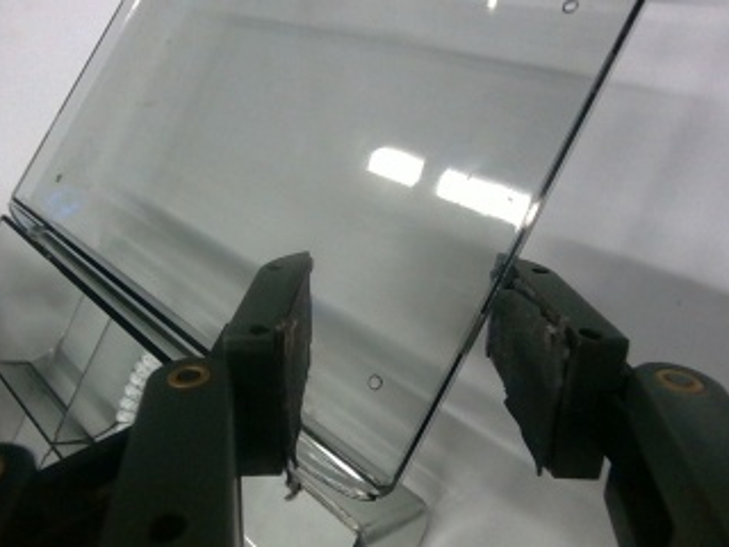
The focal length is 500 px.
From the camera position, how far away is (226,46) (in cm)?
20.9

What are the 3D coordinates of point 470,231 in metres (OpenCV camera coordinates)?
(0.030, -0.012, 0.140)

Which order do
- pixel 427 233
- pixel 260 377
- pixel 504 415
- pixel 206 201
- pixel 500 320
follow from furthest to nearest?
pixel 206 201, pixel 427 233, pixel 504 415, pixel 500 320, pixel 260 377

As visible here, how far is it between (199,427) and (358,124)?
0.129 metres

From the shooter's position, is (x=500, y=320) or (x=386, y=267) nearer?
(x=500, y=320)

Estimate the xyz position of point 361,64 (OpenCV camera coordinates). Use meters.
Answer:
(-0.001, -0.073, 0.172)

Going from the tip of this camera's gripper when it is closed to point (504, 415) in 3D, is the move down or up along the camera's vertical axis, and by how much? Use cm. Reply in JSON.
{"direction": "down", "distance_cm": 2.8}

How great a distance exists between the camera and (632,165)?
12.4 cm

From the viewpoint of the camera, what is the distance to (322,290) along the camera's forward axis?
15.9cm

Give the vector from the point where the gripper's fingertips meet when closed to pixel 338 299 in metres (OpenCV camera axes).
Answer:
(-0.014, 0.000, 0.043)

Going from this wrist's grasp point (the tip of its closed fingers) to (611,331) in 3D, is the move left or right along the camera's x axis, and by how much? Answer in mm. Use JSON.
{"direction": "right", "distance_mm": 30}

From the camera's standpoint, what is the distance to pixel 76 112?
259mm

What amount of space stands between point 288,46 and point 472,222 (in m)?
0.108

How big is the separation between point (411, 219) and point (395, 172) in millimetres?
18

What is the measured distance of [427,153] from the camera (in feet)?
0.499

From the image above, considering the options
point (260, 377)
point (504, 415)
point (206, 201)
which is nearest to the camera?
point (260, 377)

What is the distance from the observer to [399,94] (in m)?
0.161

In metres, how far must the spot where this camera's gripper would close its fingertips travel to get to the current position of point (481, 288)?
0.035

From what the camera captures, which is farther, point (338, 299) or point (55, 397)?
point (55, 397)

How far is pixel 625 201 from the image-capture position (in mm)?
123

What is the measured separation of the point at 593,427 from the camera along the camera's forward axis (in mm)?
73

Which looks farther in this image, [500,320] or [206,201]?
[206,201]

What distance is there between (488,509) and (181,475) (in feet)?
0.310

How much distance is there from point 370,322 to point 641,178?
0.081 m

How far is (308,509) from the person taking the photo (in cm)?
14.4

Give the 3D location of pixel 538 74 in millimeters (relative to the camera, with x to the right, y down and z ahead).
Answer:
(49, -56, 141)

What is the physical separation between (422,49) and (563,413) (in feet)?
0.423
